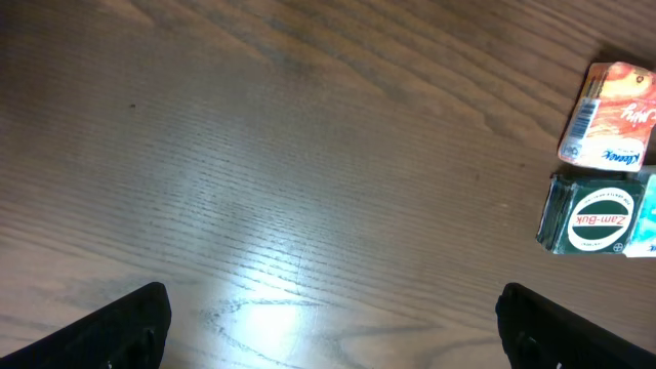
### How far do I need to slide sideways to line up with the orange pack at 605,139? Measure in meters. Return JSON. Use signs: + is right.
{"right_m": 0.200}

### what's the forward distance to the orange pack at 605,139 from the fingertips along the tool axis
Measure in meters. Return JSON.
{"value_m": 0.160}

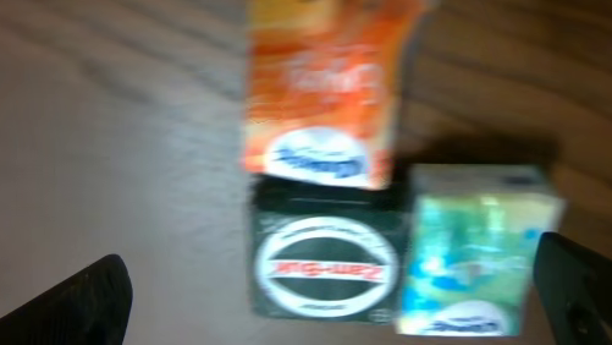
### How far do I need to slide sideways to line up with the orange pack at 338,11? Measure in meters. Return JSON. Count right as positive.
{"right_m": 0.005}

### what's the forward distance to the orange pack at 338,11 from the fingertips along the tool axis
Measure in meters. Return JSON.
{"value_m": 0.046}

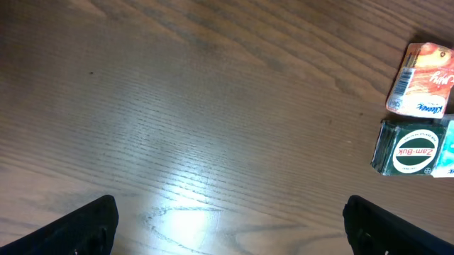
### How far do I need to slide sideways to line up with the orange pack at 424,80? Measure in meters. Return JSON. Positive means right.
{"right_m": 0.202}

### what's the forward distance to the orange pack at 424,80 from the fingertips along the tool axis
Measure in meters. Return JSON.
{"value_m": 0.162}

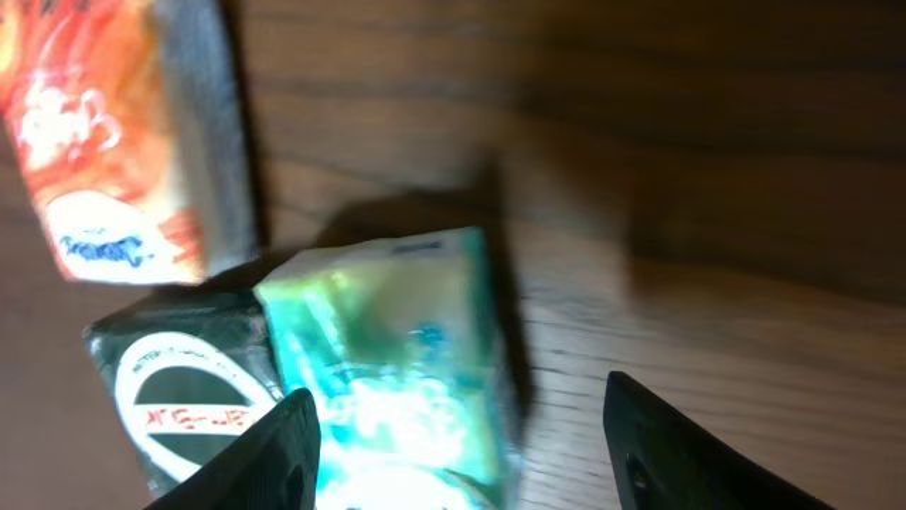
### How far do I need to slide sideways to line up with the orange packet at 118,82? Measure in meters. Return JSON. Use signs: + is right.
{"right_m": -0.073}

### what's the forward distance to the orange packet at 118,82 from the fingertips along the tool axis
Measure in meters. Return JSON.
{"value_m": 0.034}

